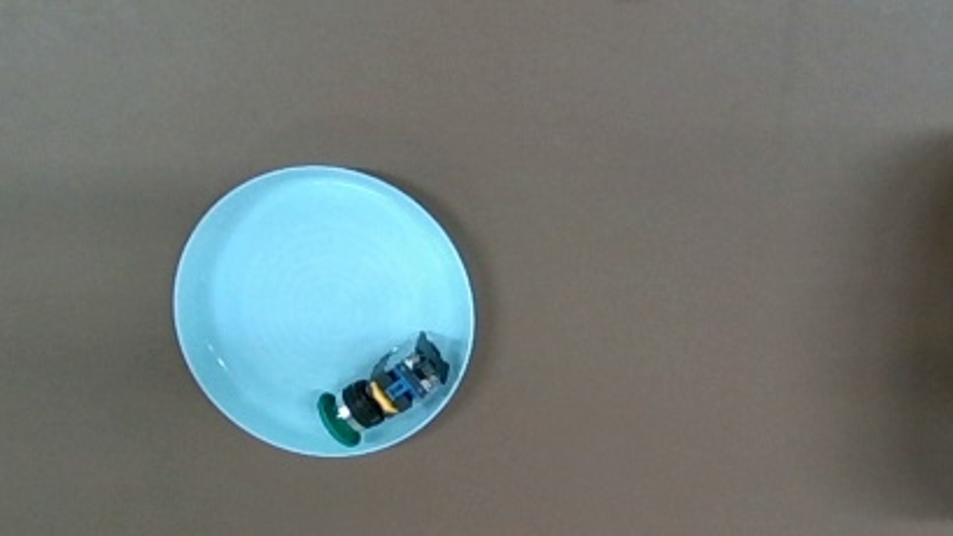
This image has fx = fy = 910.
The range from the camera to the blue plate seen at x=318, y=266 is 22.1 in.
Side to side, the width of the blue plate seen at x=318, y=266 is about 7.3 in.
